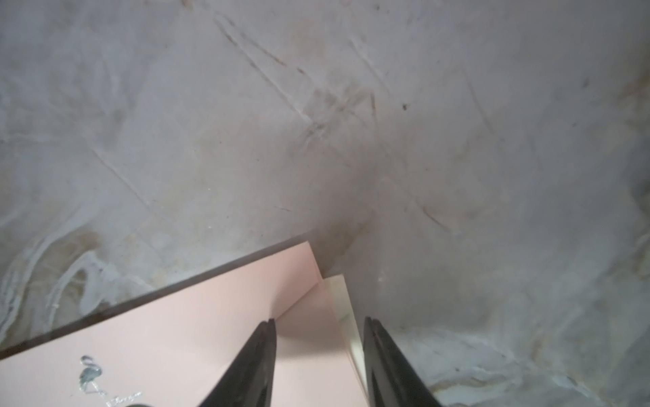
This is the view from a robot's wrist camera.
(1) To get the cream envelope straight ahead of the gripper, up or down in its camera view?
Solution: Down.
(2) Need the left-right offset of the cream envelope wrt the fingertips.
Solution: Left 7.2 cm.
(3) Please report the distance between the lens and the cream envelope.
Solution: 10.5 cm.
